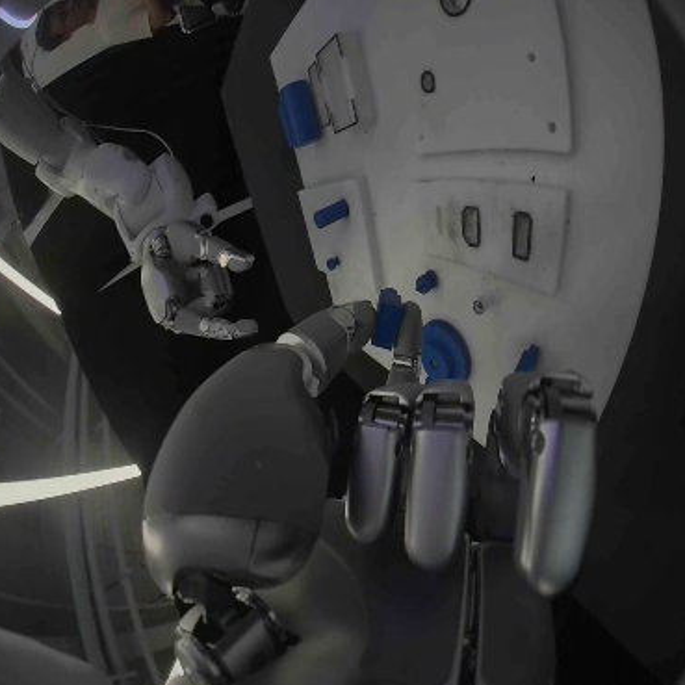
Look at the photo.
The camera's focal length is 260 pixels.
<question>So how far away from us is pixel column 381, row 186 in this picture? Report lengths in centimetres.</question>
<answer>22.2 cm</answer>
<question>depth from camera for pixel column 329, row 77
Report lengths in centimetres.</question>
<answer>18.3 cm</answer>
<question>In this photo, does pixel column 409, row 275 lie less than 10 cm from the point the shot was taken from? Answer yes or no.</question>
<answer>no</answer>
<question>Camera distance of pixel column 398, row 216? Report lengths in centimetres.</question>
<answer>22.0 cm</answer>
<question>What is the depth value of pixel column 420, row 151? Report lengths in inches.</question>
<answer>6.3 in</answer>
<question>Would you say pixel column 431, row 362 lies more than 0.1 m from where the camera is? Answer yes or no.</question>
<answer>yes</answer>
